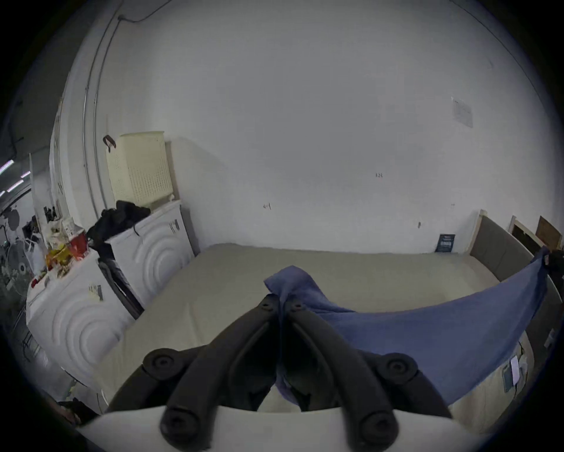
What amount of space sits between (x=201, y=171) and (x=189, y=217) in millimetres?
397

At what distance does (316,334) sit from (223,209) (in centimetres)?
110.2

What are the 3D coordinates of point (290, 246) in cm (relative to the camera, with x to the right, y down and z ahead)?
(5.4, 12.6, 107.9)

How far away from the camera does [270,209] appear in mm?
1003

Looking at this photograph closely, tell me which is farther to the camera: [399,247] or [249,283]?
[399,247]

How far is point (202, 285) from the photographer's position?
0.75 meters

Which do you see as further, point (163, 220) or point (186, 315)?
point (163, 220)

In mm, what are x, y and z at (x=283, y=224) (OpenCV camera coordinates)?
(6, -11, 1028)

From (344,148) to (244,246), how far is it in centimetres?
86.1

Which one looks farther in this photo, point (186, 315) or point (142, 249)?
point (142, 249)

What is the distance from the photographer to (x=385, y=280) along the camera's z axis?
27.69 inches

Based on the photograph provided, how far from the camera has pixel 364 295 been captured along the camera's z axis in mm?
637

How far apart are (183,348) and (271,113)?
1147 mm

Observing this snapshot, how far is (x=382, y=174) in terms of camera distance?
2.553 feet

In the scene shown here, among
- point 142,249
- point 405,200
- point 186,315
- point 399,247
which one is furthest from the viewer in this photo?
point 399,247

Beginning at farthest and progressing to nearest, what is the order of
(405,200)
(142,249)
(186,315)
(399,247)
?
1. (399,247)
2. (405,200)
3. (142,249)
4. (186,315)

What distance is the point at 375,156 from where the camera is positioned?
74.8cm

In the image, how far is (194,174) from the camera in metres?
1.01

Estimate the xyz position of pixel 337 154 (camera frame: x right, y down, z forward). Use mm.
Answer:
(289, -378, 795)

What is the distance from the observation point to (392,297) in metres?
0.60

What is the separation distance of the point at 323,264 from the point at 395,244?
0.52 m

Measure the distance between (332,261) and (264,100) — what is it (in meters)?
0.97

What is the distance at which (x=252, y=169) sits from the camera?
923mm
